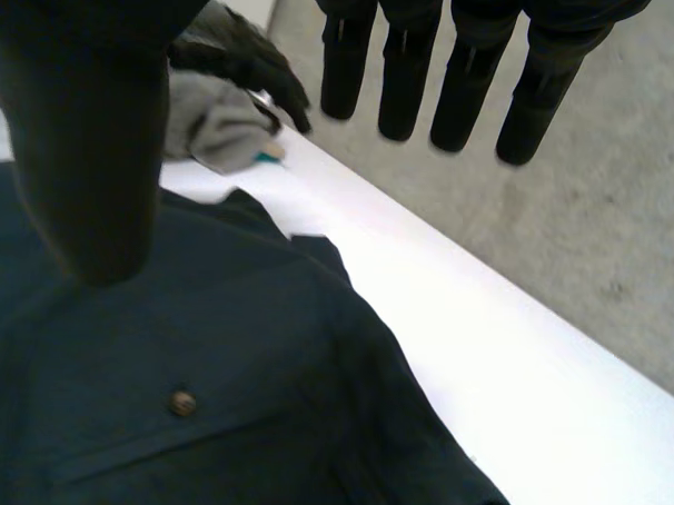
Which is closer to where the photo was taken from, pixel (546, 224) or pixel (448, 330)? -> pixel (448, 330)
Please determine how far apart pixel (523, 348) and pixel (624, 412) are. Measure in centimeters. No need to be exact. Number only. -> 12
Find the distance between pixel (523, 348) and the camera. Measure in centimeters. No need to be exact. Number only. -> 49
Find the distance between pixel (582, 253) and the camera. Measure in centimeters. No need to be exact. Number only. -> 59
How far does the camera sit from pixel (603, 233)? Measure in centimeters. No need to be exact. Number only. -> 57
